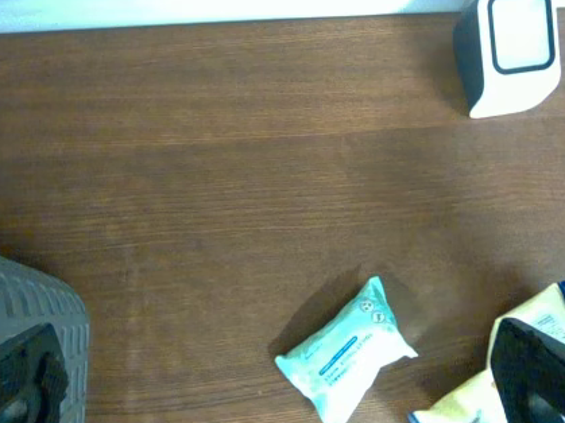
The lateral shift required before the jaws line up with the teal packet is 47 mm right.
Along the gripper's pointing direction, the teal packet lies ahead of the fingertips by 230 mm.
